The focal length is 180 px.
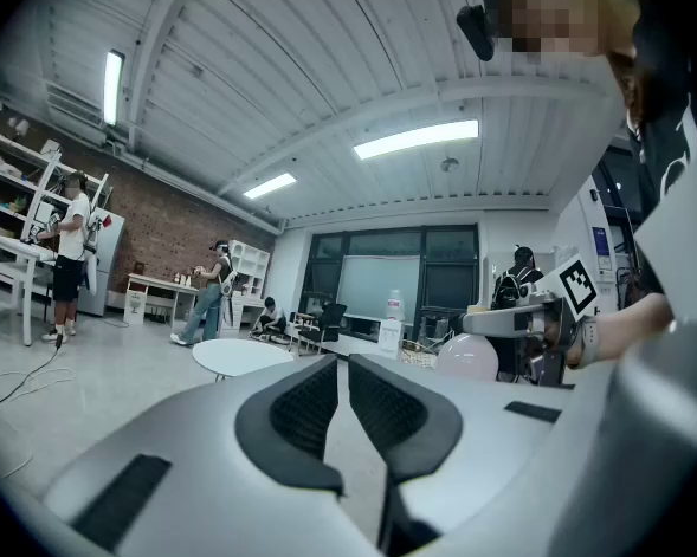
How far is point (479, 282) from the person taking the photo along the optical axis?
97.71 inches

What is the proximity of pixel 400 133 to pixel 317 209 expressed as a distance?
2.693 meters

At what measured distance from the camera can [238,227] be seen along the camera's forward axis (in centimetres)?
369.8

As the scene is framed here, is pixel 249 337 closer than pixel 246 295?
Yes

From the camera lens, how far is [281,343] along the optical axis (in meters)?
3.169

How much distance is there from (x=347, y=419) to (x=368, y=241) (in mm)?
3119

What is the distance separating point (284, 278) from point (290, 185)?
7.065ft

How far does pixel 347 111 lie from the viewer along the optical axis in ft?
4.625

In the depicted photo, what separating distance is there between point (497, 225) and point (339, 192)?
2.730 metres

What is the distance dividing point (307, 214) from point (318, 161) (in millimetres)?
1847

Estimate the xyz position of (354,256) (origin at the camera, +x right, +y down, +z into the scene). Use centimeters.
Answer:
(12.7, -47.6, 375.9)

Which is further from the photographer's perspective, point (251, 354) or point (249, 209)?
point (249, 209)

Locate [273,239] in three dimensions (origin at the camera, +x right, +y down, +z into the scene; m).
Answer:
(-2.059, -1.072, 4.637)

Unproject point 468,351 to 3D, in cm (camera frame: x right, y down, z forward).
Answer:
(12.9, 8.1, 16.8)

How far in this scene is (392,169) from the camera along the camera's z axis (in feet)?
7.370

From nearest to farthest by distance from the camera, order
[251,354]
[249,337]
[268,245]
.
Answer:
[251,354], [249,337], [268,245]

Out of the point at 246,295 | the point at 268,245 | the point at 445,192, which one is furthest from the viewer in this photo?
the point at 268,245

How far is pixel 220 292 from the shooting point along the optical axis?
7.161 feet

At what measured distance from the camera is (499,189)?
2.092 meters

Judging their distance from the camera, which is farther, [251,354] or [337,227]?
[337,227]

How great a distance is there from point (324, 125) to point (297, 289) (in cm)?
325.3

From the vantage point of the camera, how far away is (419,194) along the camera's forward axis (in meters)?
2.706

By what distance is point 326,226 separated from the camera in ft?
12.685
